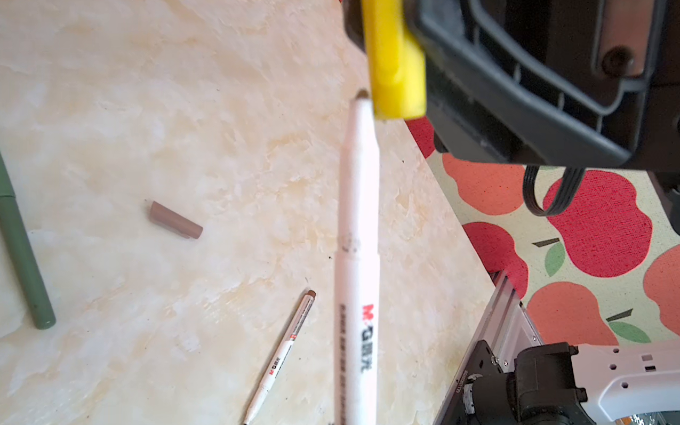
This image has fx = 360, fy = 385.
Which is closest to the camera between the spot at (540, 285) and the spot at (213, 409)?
spot at (213, 409)
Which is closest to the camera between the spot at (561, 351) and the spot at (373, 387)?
spot at (373, 387)
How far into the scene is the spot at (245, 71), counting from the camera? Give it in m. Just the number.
0.440
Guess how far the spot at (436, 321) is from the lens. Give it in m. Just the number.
0.492
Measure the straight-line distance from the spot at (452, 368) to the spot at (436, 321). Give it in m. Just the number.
0.063
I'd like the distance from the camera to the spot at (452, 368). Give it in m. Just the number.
0.475
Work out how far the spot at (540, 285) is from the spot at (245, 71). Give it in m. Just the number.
0.633
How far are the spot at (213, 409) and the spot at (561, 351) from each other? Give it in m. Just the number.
0.378
